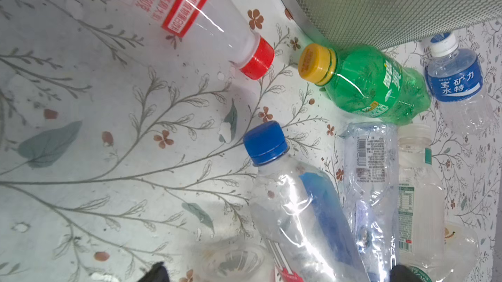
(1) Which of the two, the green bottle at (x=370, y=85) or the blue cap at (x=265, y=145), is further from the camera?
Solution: The green bottle
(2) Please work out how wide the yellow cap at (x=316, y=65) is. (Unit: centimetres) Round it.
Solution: 3cm
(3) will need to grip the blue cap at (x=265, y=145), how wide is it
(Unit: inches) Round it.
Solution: 1in
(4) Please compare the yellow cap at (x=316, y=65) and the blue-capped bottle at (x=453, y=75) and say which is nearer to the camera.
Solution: The yellow cap
